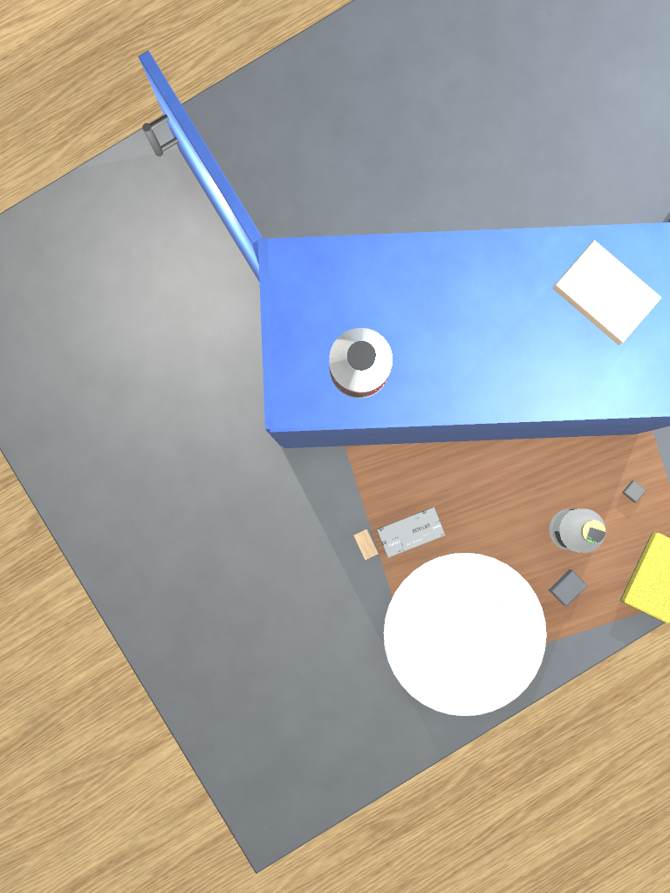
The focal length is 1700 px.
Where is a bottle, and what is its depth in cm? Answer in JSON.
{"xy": [360, 363], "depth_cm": 176.9}
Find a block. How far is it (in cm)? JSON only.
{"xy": [365, 544], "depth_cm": 244.4}
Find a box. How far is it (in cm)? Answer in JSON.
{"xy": [410, 532], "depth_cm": 242.4}
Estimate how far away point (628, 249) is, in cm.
194.5
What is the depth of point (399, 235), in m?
1.946
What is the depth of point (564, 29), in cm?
248.3
